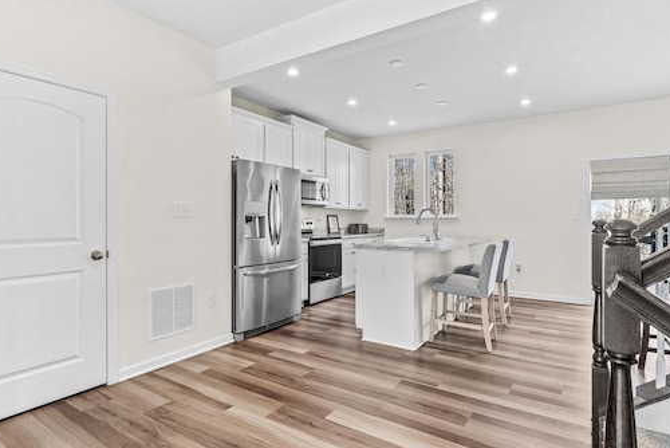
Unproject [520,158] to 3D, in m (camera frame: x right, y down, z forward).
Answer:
(2.72, -0.94, 5.39)

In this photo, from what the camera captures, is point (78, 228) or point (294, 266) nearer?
point (78, 228)

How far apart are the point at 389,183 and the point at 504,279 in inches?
132

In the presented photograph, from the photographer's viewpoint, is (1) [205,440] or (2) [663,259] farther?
(1) [205,440]

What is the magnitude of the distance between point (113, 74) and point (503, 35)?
9.80ft

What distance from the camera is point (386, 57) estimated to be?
3.57m

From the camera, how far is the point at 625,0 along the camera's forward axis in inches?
99.0

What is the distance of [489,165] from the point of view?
5.66m

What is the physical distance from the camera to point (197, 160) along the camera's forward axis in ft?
11.2

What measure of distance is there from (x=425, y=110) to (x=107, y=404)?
4.65 meters

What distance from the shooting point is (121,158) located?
9.48ft

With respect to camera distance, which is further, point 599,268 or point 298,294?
point 298,294

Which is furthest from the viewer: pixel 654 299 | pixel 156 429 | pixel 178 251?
pixel 178 251

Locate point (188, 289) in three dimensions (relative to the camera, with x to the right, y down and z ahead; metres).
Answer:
(-1.23, 0.56, 3.31)

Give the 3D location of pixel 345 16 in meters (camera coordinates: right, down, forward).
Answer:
(0.08, -1.45, 2.74)

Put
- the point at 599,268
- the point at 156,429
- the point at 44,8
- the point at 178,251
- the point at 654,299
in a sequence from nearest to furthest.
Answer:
1. the point at 654,299
2. the point at 599,268
3. the point at 156,429
4. the point at 44,8
5. the point at 178,251

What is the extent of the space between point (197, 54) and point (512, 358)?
369 cm

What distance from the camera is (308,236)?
5.14 metres

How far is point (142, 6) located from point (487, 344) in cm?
372

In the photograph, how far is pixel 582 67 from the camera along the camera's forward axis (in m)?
3.64

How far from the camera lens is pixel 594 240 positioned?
1.86m

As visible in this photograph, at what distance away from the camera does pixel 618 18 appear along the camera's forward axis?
2729 mm

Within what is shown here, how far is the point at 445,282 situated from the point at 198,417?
7.10ft
